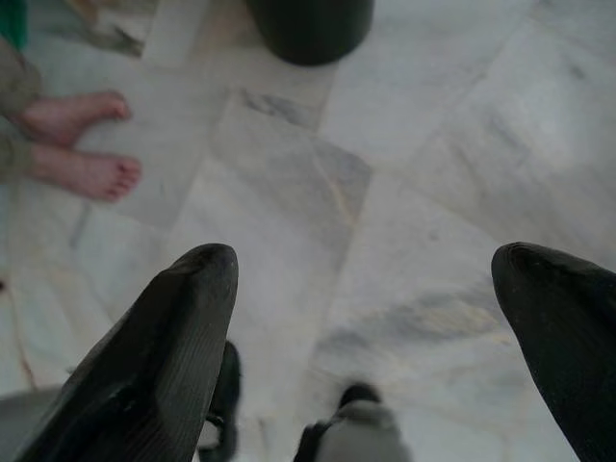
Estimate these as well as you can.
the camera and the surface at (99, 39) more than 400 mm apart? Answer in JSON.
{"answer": true}
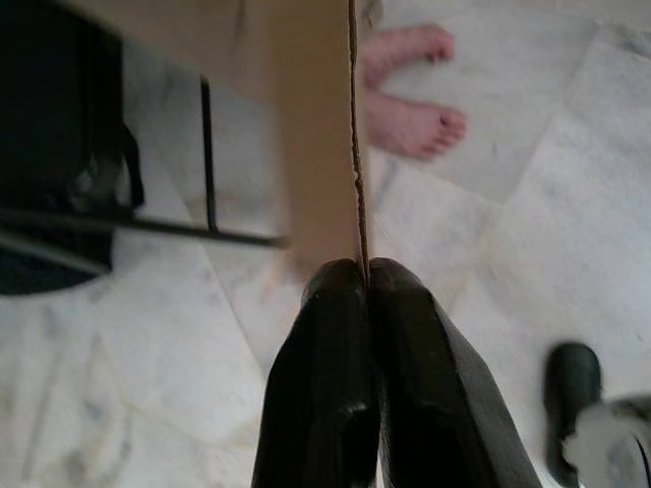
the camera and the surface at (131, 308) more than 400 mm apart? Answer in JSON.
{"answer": true}
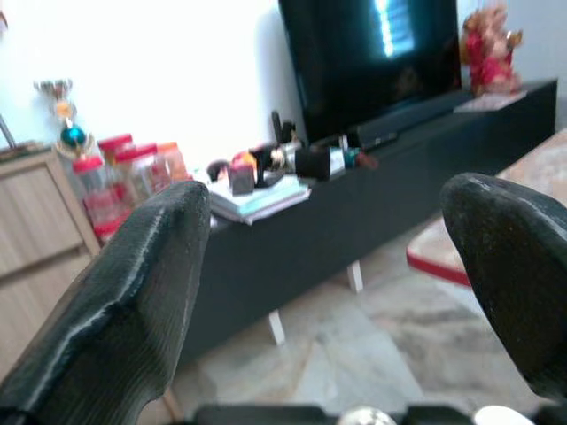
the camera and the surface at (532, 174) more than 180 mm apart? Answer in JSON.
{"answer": true}
